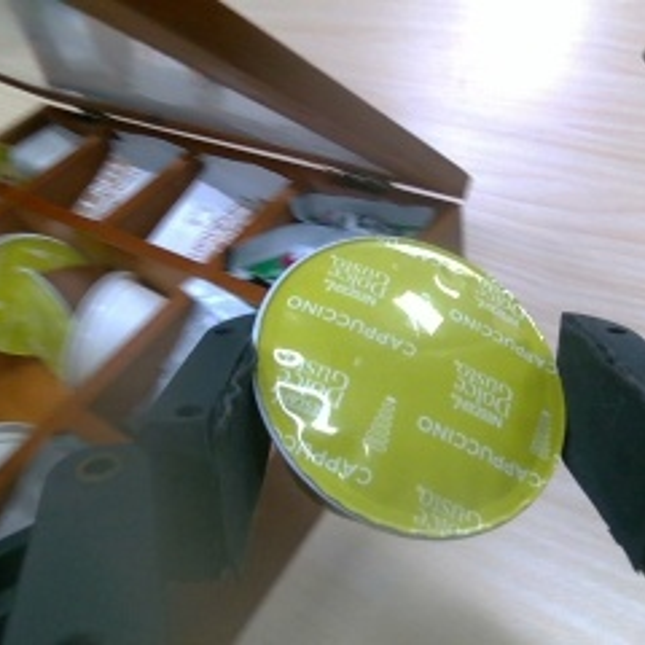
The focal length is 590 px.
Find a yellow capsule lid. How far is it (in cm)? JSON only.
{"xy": [409, 391], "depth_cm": 8.6}
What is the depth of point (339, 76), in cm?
39.5
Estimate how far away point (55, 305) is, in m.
0.215
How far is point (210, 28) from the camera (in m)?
0.112
